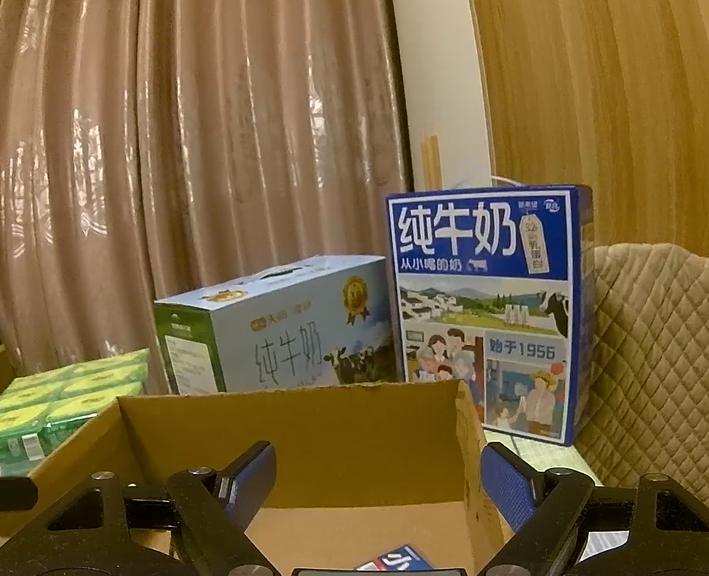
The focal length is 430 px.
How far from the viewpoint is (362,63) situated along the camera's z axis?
129.4 centimetres

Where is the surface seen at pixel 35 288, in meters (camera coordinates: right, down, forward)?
(-1.253, -0.042, 1.394)

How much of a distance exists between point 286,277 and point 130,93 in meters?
1.26

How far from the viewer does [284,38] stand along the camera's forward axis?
125.2 cm

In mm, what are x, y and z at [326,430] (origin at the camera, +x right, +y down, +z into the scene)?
(-25, 119, 356)

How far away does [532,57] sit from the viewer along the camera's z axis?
50.3 cm

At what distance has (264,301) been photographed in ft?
1.38

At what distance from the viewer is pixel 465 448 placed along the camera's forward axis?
0.29m

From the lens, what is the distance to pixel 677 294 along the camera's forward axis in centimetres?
50.3

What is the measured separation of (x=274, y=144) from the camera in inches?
52.09

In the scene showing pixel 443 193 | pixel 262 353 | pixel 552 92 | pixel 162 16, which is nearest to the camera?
pixel 262 353

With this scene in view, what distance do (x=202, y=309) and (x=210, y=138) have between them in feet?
3.76

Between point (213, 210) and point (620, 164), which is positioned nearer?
point (620, 164)

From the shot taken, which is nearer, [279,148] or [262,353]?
[262,353]

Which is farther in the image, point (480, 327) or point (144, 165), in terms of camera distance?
point (144, 165)

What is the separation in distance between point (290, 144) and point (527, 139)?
3.097ft

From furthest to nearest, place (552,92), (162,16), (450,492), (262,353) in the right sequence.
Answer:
1. (162,16)
2. (552,92)
3. (262,353)
4. (450,492)

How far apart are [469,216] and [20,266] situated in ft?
5.66

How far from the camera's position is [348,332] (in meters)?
0.52

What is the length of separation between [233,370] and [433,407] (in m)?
0.18

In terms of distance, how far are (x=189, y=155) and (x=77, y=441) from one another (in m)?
1.18

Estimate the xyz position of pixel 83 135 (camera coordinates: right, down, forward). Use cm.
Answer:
(-97.6, -57.9, 130.0)

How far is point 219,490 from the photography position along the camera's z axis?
0.302 ft
